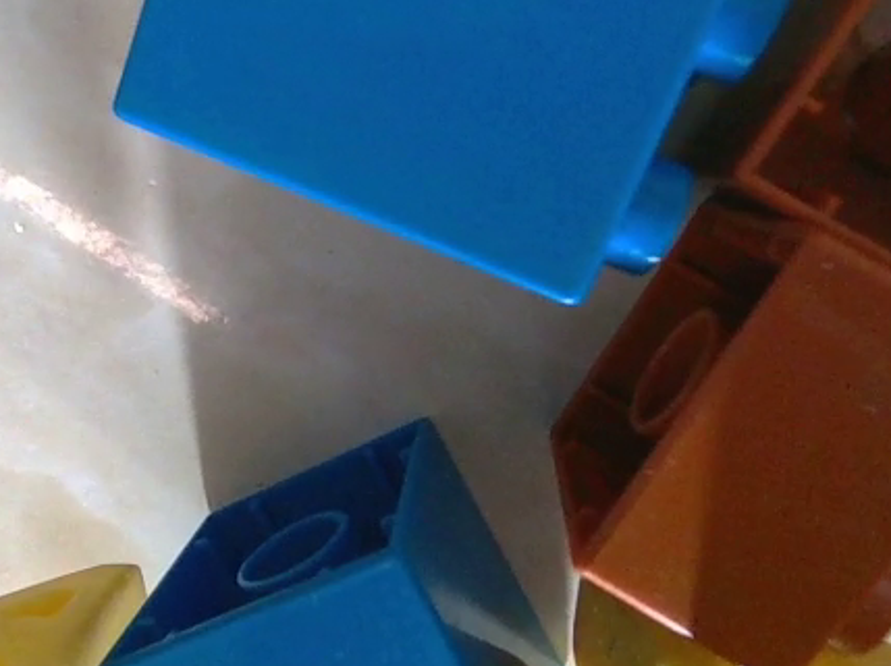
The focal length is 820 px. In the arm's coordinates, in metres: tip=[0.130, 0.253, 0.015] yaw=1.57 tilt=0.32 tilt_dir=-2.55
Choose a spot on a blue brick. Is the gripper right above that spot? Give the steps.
Blue brick: at (433, 11)
Spot straight below the gripper: (363, 607)
Error right in the picture ≈ 0.010 m
Error up in the picture ≈ 0.061 m
Picture right, in the arm's axes = (cos(yaw), sin(yaw)) = (cos(1.57), sin(1.57)) = (0.001, 1.000)
Picture up, in the arm's axes = (-sin(yaw), cos(yaw)) = (-1.000, 0.001)
Move = error right × picture right + error up × picture up = 0.010 × (0.001, 1.000) + 0.061 × (-1.000, 0.001) = (-0.061, 0.010) m
Target = tip + move = (0.130, 0.253) + (-0.061, 0.010) = (0.069, 0.263) m
Length of the move = √((-0.061)² + 0.010²) = 0.062 m
Lined up (within 0.02 m)? 0.062 ≥ 0.02, so no
